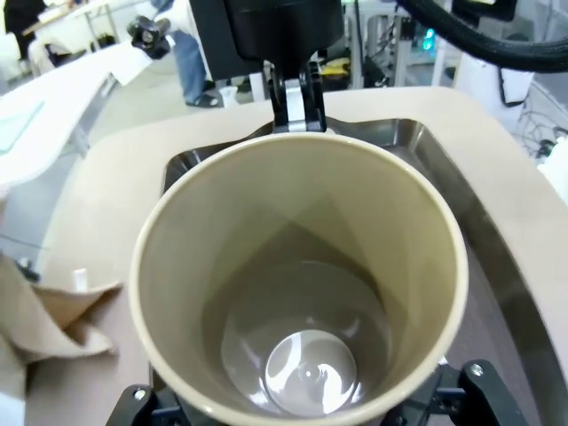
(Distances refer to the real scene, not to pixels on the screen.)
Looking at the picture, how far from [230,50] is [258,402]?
193mm

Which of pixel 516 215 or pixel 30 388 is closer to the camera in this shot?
pixel 30 388

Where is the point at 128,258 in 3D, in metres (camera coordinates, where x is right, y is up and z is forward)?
(-0.146, -0.038, 0.278)

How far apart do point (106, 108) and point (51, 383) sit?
2.62 metres

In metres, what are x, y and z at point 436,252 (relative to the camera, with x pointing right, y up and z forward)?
(0.048, -0.011, 0.094)

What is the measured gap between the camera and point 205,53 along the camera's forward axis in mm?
178

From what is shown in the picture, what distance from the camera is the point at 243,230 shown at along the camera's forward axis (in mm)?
134

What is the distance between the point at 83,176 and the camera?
1.196ft

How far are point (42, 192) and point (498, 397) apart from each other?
7.173ft

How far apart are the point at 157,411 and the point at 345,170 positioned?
0.11 meters

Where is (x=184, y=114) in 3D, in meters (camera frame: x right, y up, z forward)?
(-0.672, 0.702, 2.035)

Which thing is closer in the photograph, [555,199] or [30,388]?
[30,388]

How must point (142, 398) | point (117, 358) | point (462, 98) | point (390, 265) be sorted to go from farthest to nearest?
point (462, 98), point (117, 358), point (390, 265), point (142, 398)

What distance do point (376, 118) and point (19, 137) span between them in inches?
27.03

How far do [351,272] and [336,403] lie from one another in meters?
0.06

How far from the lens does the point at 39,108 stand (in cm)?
57.3

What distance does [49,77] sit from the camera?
2.349 ft

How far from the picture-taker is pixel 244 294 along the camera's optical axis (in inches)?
5.97

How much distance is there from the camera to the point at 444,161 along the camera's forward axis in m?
0.30

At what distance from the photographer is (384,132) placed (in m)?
0.34

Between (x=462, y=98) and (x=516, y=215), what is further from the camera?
(x=462, y=98)

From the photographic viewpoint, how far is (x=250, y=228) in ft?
0.45

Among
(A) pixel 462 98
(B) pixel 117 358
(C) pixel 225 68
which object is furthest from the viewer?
(A) pixel 462 98
